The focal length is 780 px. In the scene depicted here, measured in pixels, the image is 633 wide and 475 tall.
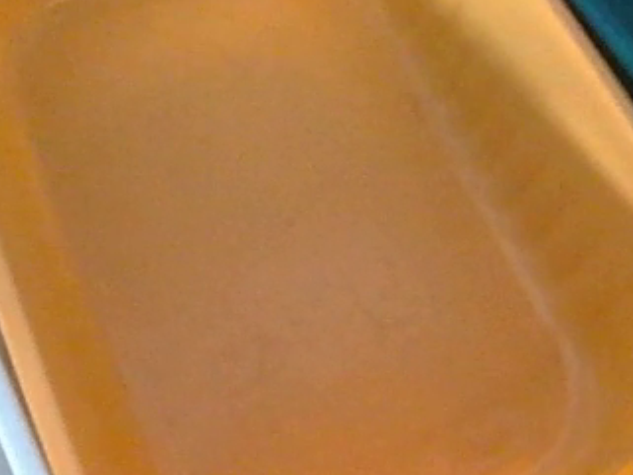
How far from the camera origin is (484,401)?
0.227 m

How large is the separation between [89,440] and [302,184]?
0.382 feet

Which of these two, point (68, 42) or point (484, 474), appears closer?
point (484, 474)

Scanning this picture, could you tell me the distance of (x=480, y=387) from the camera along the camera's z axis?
0.753 feet

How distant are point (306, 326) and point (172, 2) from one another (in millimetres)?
130

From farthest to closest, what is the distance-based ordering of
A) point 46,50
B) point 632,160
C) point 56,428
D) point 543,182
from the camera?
1. point 46,50
2. point 543,182
3. point 632,160
4. point 56,428

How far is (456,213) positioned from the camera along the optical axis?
0.844 feet

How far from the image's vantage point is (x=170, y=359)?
223mm

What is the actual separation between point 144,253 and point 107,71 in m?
0.070

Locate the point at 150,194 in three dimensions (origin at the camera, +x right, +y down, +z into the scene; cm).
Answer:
(-5.2, -1.3, 24.9)

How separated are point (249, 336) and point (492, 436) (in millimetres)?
78

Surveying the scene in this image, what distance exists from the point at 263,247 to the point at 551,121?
0.096 meters

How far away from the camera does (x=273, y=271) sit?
241 millimetres

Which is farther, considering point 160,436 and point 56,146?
point 56,146

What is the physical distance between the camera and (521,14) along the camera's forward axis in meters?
0.232

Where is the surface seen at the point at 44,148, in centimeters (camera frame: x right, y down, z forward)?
(-8.6, -2.7, 25.3)

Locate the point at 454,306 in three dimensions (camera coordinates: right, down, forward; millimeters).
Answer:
(43, 22, 241)

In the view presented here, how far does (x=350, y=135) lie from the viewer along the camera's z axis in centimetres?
26.8

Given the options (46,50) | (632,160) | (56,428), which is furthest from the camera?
(46,50)

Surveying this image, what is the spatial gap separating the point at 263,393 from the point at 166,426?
2.9 cm

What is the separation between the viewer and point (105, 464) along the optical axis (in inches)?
6.96

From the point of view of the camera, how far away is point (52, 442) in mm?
148

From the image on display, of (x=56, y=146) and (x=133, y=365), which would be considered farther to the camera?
(x=56, y=146)
